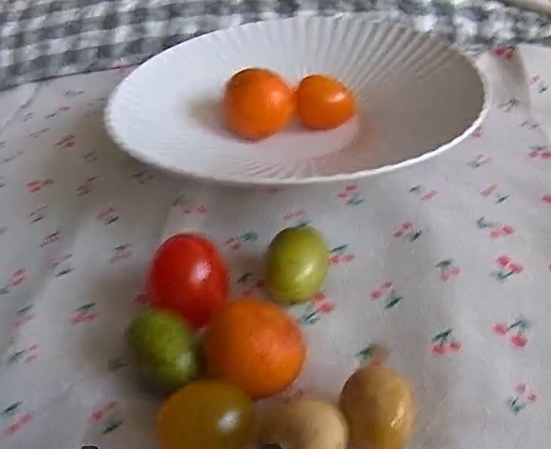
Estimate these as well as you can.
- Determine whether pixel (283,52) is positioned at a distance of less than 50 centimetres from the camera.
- Yes
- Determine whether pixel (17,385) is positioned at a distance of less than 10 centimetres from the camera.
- No
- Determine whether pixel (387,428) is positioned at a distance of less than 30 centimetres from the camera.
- Yes
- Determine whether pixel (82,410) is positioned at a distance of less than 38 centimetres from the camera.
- Yes
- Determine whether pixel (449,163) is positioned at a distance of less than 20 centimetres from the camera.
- No
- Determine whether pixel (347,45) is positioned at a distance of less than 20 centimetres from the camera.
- No
